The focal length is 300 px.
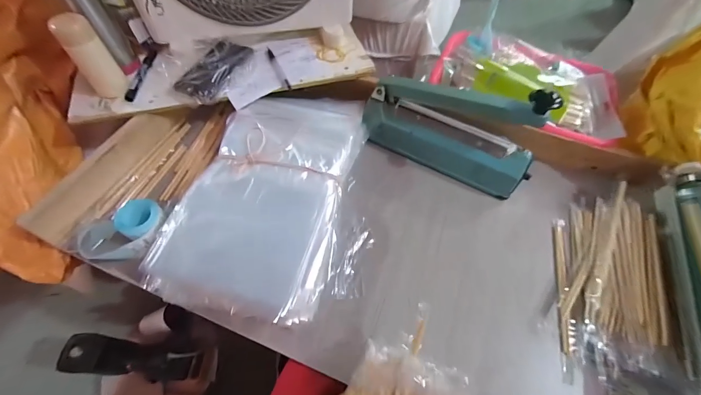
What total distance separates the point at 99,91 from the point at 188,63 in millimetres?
156

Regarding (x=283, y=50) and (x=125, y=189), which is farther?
(x=283, y=50)

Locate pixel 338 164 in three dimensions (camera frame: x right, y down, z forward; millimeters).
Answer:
(-20, -54, 495)

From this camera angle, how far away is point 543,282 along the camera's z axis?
0.465 metres

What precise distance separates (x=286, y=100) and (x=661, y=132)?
69.2 centimetres

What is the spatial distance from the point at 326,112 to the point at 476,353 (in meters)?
0.456

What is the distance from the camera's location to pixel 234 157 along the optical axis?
1.590 ft

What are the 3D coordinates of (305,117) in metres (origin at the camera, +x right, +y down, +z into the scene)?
(-0.082, -0.144, 0.542)

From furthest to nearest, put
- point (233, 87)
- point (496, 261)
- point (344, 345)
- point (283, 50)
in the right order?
point (283, 50), point (233, 87), point (496, 261), point (344, 345)

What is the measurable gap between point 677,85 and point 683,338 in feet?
1.286

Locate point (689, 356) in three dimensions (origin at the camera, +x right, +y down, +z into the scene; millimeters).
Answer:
(439, 205, 390)

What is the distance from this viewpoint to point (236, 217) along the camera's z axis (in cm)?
41.2

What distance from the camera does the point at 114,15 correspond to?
0.516 metres

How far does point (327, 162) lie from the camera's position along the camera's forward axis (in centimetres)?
49.2

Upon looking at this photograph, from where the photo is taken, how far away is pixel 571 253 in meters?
0.483

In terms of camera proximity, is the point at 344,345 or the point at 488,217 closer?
the point at 344,345

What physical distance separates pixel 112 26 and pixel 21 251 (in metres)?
0.393

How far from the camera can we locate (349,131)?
0.537 metres

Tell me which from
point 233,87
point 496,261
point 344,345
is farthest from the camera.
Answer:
point 233,87

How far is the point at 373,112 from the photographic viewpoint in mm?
554

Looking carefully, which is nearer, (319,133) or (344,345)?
(344,345)

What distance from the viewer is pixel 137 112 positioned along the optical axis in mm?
518

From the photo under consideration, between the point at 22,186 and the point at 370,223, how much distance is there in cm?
55.4
